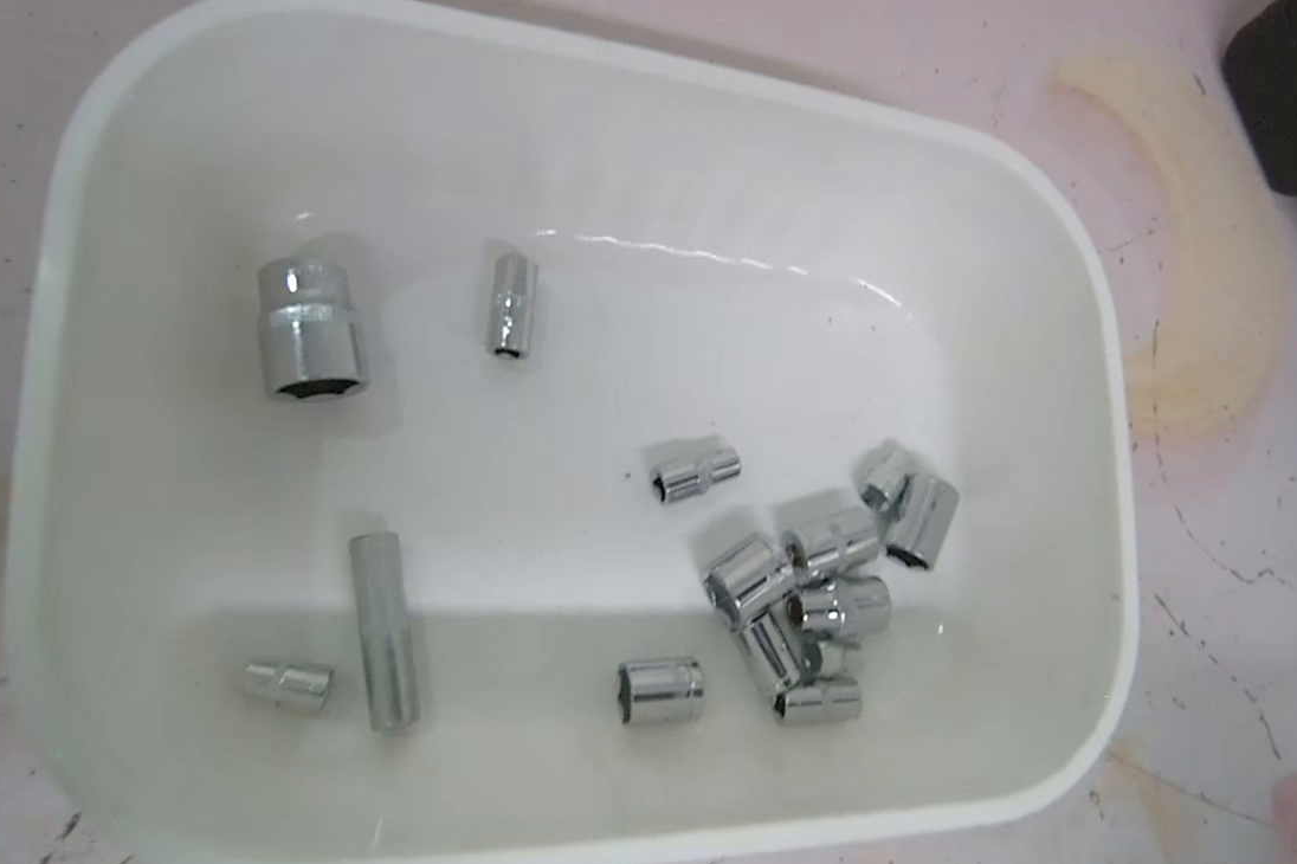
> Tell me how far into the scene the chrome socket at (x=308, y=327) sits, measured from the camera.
About 19.3 centimetres
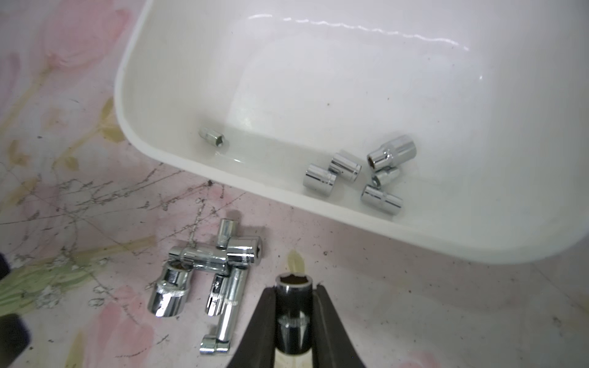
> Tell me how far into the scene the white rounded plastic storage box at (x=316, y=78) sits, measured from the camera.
About 17.5 centimetres
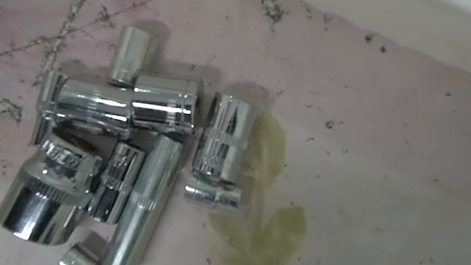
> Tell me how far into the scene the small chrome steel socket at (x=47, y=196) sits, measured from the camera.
About 12.0 centimetres
